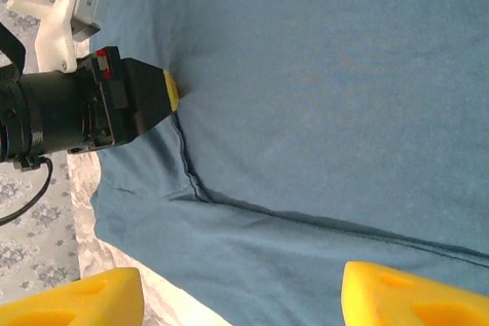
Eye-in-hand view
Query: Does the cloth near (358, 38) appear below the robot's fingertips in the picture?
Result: no
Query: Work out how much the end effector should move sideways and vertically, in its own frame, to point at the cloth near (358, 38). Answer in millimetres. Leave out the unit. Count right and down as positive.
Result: [63, -26]
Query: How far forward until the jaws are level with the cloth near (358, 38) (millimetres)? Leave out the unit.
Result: 144
